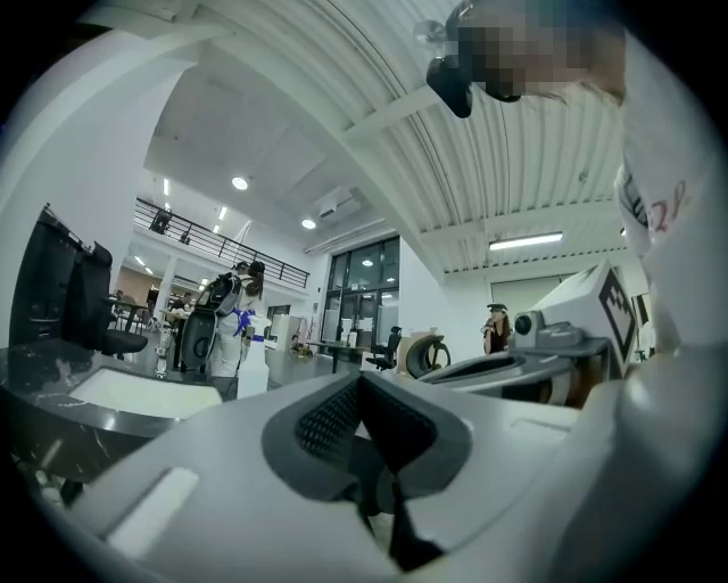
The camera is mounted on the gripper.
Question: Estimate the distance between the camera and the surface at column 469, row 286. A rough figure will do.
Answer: Seen from the camera, the surface at column 469, row 286 lies at a depth of 12 feet.

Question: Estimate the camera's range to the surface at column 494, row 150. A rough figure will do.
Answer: The range from the camera to the surface at column 494, row 150 is 4 feet.

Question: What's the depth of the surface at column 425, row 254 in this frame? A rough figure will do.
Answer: Along the camera's viewing axis, the surface at column 425, row 254 is 9 feet out.

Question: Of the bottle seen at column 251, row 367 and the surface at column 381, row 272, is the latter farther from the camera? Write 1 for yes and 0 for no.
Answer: 1

